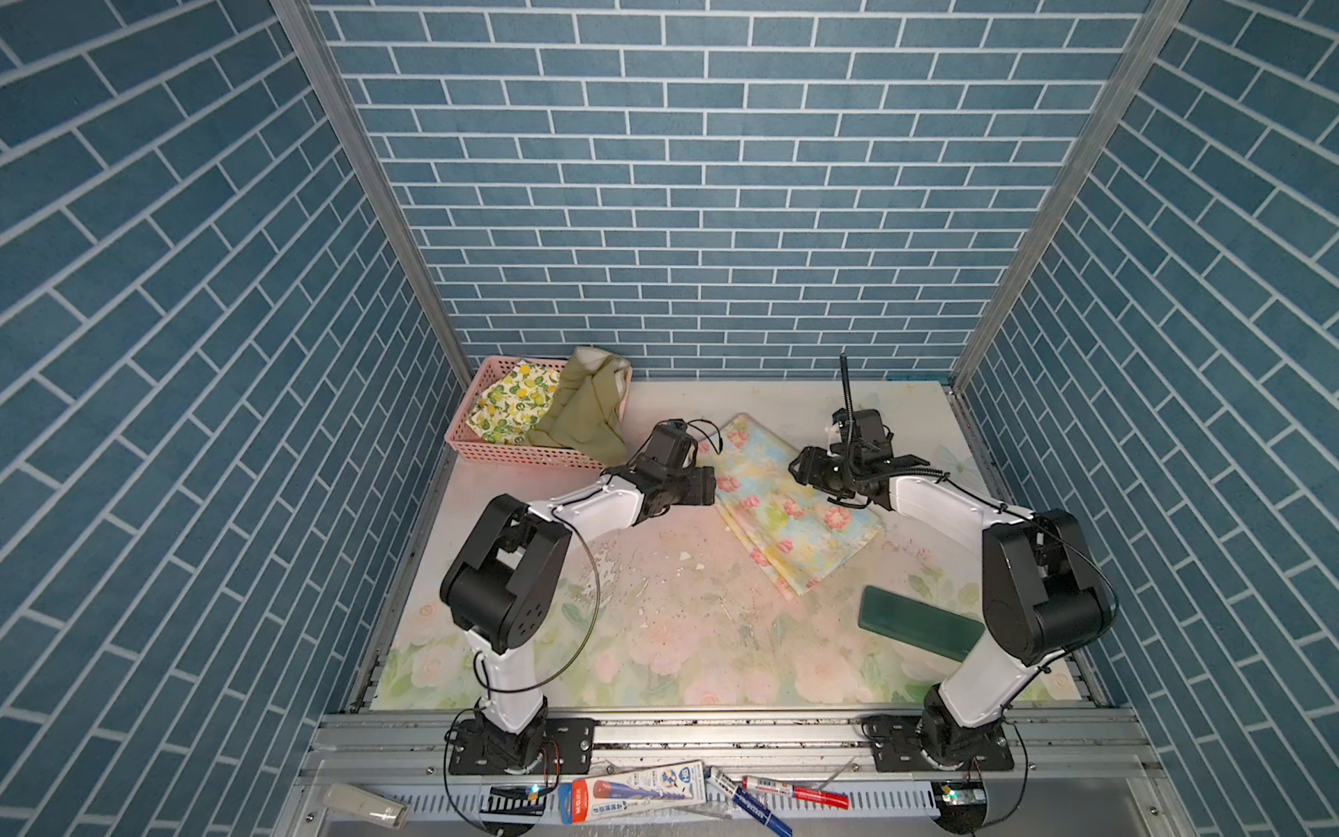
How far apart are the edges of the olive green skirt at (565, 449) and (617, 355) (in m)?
0.243
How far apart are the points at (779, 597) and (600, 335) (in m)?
0.684
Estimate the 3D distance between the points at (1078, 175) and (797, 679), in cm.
96.9
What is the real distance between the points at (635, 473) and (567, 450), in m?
0.333
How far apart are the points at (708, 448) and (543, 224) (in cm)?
54.5
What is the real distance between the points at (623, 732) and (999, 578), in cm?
57.9
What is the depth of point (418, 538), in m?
1.027
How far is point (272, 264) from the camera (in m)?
0.689
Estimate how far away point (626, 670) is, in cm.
82.4
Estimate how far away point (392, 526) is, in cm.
96.3
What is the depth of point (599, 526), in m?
0.622
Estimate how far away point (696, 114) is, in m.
0.827
